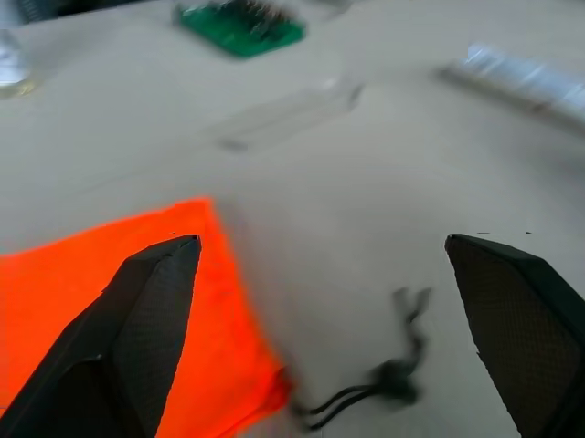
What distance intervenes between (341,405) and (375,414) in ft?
0.05

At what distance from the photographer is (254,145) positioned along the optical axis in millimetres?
293

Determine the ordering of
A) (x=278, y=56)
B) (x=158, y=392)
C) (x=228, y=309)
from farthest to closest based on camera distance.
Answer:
(x=278, y=56), (x=228, y=309), (x=158, y=392)

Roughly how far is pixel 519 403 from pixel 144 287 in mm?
76

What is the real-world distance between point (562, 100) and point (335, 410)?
0.36 metres

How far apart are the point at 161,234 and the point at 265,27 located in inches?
12.38

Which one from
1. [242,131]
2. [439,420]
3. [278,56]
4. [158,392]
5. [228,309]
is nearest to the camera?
[158,392]

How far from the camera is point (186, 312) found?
90 millimetres

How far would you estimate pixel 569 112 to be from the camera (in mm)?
324

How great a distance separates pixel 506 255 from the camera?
0.08m

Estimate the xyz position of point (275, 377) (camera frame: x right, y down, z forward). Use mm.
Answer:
(-8, 72, 164)

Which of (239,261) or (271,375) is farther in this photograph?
(239,261)

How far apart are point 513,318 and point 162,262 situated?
0.242 ft

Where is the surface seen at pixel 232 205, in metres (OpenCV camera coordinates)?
(-0.040, -0.009, 0.243)

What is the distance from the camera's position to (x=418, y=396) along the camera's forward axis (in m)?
0.16

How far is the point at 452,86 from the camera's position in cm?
35.8

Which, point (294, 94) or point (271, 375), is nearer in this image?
point (271, 375)

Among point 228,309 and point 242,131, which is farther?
point 242,131

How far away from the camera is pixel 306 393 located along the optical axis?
0.16m

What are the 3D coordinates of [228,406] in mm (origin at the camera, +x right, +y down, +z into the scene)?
(-28, 81, 154)

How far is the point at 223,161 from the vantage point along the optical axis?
27.7 centimetres

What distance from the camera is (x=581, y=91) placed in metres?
0.35

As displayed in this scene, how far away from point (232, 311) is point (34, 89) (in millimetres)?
332
